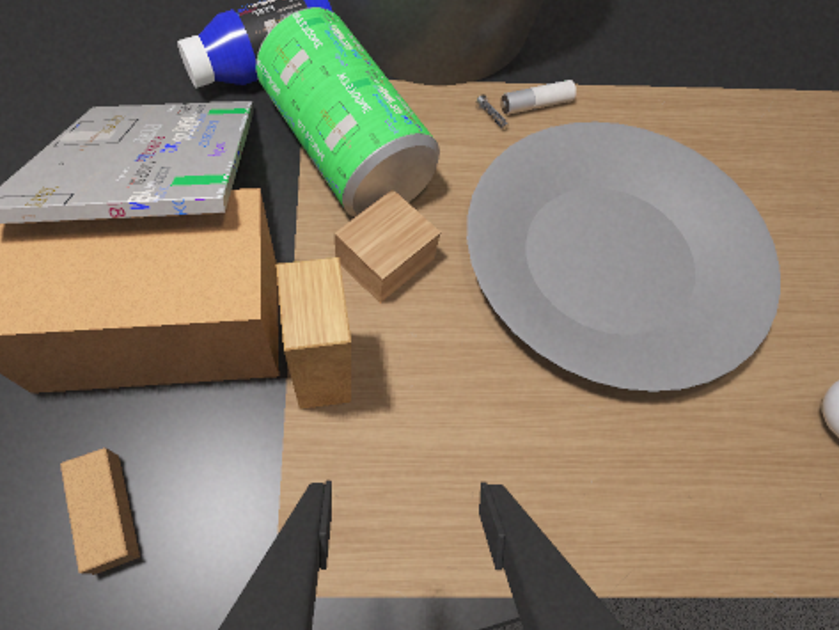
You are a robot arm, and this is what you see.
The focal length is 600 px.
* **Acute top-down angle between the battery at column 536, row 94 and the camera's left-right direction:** 18 degrees
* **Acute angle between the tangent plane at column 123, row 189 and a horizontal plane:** 32 degrees
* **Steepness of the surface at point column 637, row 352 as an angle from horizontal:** 25 degrees
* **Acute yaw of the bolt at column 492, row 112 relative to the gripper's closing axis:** 56 degrees
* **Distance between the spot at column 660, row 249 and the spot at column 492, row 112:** 14.3cm
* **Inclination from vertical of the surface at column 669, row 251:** 90 degrees
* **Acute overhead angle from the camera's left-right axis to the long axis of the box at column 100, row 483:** 67 degrees
